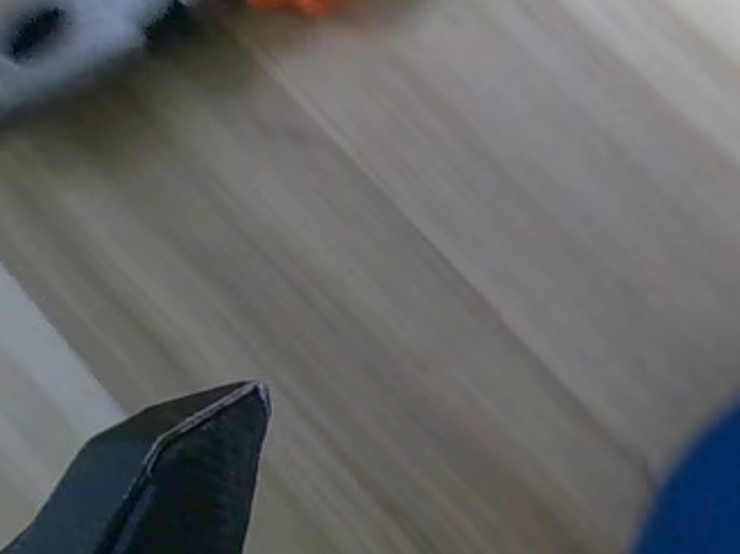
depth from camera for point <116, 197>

about 0.161 meters

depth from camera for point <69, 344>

about 0.156 meters

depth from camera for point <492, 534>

about 0.134 meters

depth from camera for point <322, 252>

about 0.152 meters

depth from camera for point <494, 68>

about 0.156 meters

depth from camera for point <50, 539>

about 0.068 meters

